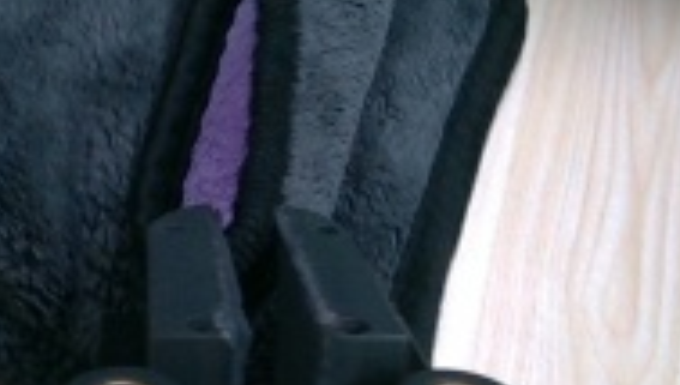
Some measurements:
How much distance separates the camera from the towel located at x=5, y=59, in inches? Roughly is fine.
approx. 5 in
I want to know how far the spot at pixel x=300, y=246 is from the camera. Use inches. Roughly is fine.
approx. 4 in
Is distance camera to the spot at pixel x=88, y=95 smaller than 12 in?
yep
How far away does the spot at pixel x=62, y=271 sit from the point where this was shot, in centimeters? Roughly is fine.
approx. 10 cm
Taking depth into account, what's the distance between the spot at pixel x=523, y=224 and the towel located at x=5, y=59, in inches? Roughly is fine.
approx. 5 in
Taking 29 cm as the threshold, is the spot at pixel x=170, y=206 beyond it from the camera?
nope
